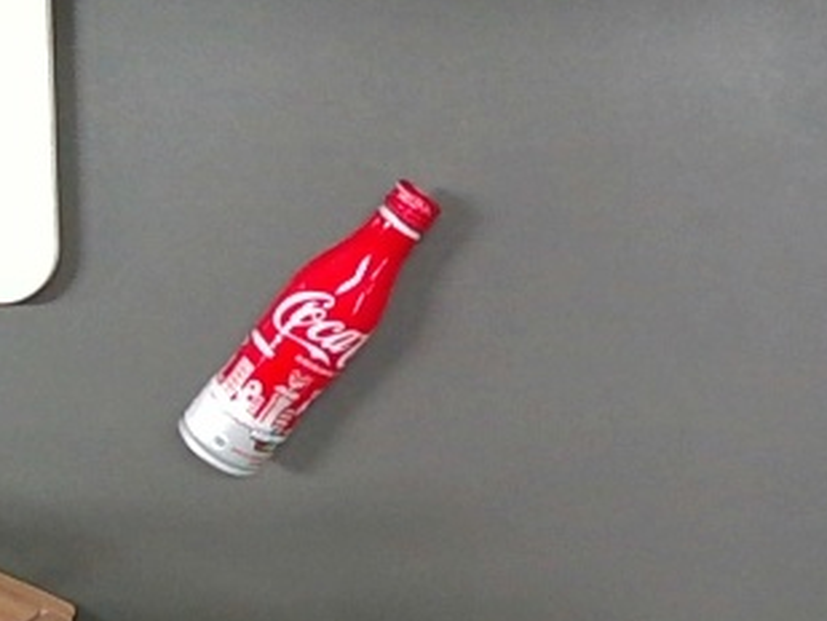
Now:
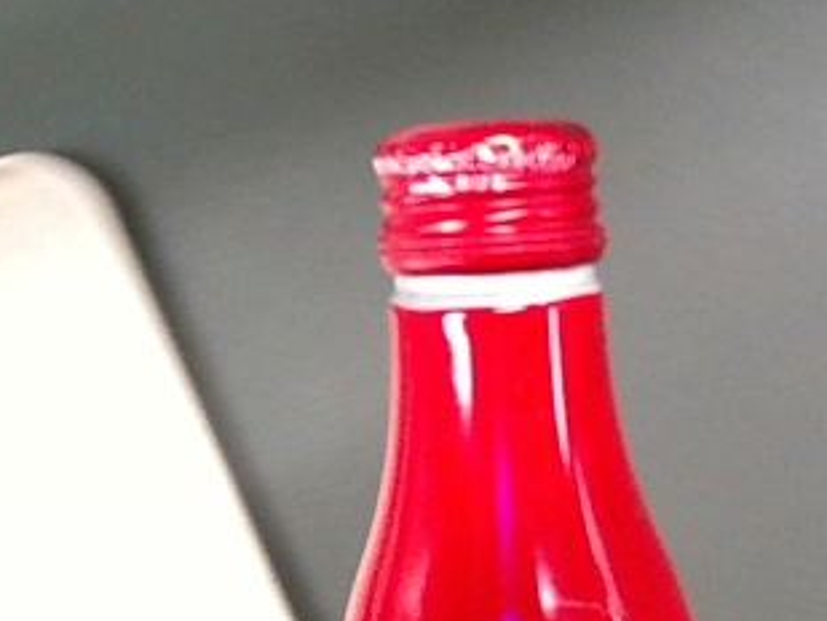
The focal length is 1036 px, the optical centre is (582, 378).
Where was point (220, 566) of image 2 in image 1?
[24, 167]
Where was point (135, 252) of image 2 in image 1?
out of view
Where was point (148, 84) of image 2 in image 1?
out of view
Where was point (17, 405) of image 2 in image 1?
out of view
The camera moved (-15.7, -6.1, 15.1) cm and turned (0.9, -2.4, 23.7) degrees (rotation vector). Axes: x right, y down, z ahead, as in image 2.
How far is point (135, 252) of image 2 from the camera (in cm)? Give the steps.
In image 1: out of view, so can't triangulate
Depth: about 43.1 cm
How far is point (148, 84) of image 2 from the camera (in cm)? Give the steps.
In image 1: out of view, so can't triangulate
Depth: about 42.2 cm
